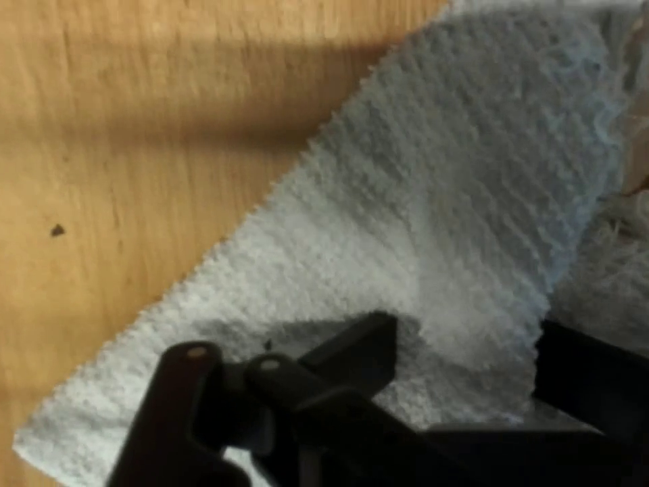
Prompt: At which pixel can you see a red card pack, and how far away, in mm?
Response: This photo doesn't show any red card pack.

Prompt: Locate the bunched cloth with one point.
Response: [418, 229]

